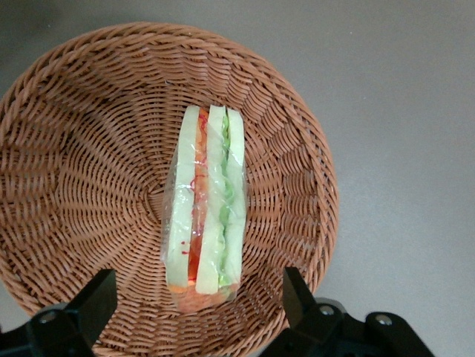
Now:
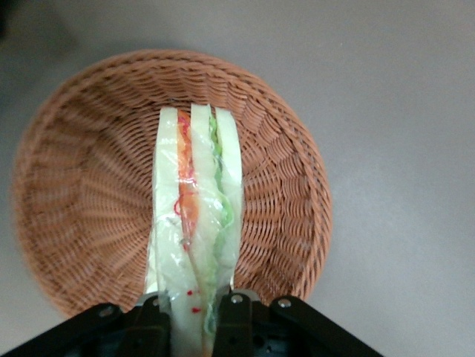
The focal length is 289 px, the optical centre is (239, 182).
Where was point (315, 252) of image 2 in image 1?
[319, 254]
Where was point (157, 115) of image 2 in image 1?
[150, 100]
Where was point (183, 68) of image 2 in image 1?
[183, 46]
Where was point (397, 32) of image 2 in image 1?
[408, 24]
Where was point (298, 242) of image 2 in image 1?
[300, 242]
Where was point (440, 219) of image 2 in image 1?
[444, 222]
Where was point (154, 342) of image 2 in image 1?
on the gripper
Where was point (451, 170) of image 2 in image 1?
[457, 171]
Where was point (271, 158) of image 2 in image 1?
[273, 151]
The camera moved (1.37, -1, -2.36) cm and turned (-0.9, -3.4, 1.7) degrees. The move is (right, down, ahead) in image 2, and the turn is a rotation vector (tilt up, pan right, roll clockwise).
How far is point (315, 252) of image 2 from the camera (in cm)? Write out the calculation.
Match in image 1: (319, 254)
Lens distortion: small
Without the rotation = (319, 254) rotated by (0.9, 3.4, -1.7) degrees = (340, 248)
Disparity in x = 340 - 315 = 25 px
Pixels from centre = 340 - 239 = 101 px
Depth = (focal length * move right - pixels from centre * move ahead) / disparity = (289 * 1.37 - 101 * (-2.36)) / 25 = (395.93 - (-238.36)) / 25 = 634.29 / 25 = 25.4 cm
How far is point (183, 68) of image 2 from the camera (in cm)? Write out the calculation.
Match in image 1: (183, 46)
Lens distortion: small
Without the rotation = (183, 46) rotated by (0.9, 3.4, -1.7) degrees = (196, 43)
Disparity in y = 43 - 68 = -25 px
Pixels from centre = 43 - 182 = -139 px
Depth = (focal length * move down - pixels from centre * move ahead) / disparity = (289 * (-1) - (-139) * (-2.36)) / (-25) = (-289 - 328.04) / (-25) = -617.04 / (-25) = 24.7 cm
